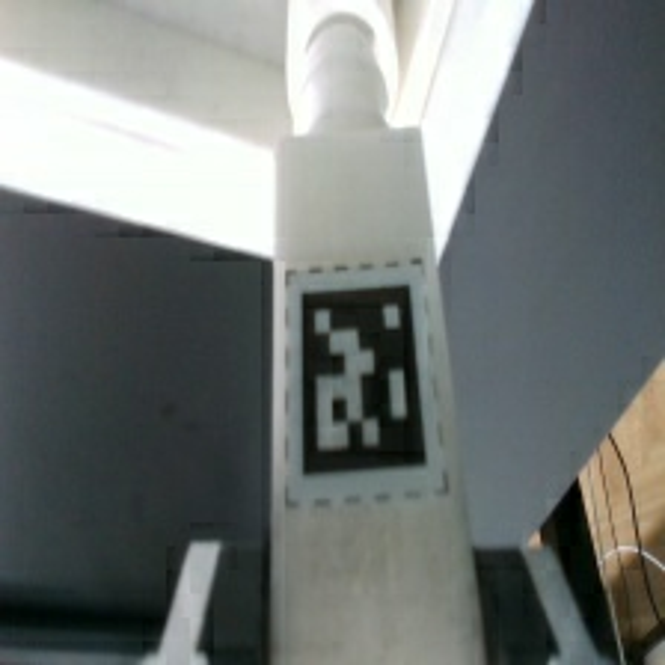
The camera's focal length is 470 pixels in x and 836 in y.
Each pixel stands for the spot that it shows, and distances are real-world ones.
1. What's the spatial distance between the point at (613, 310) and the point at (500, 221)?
Approximately 7.9 cm
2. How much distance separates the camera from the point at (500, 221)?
Approximately 20.7 cm
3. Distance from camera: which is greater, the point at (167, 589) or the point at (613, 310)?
The point at (167, 589)
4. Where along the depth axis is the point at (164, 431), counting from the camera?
Approximately 26.6 cm
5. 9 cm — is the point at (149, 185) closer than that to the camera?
No
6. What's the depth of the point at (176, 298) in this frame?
Approximately 21.7 cm
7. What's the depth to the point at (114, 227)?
Approximately 19.5 cm
